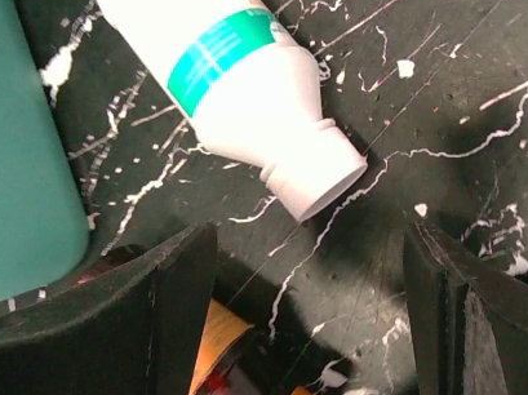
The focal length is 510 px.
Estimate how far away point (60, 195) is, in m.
0.205
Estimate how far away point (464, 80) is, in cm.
16.8
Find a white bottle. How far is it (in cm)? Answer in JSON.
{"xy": [213, 45], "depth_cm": 14.7}
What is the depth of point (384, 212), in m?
0.181
